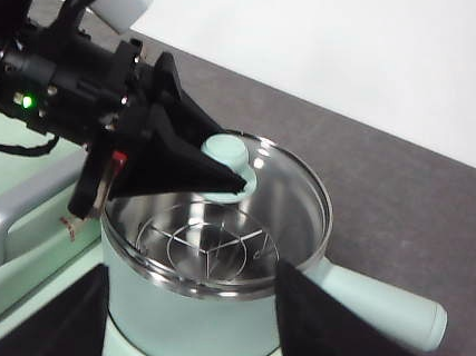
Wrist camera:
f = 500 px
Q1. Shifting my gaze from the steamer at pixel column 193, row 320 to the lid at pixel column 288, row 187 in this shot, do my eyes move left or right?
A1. right

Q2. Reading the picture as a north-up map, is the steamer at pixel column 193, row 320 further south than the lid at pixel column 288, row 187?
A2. yes

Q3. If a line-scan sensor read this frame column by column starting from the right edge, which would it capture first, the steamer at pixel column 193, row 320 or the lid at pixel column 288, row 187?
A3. the lid

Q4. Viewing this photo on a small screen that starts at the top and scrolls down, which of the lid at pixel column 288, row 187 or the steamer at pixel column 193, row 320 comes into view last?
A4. the steamer

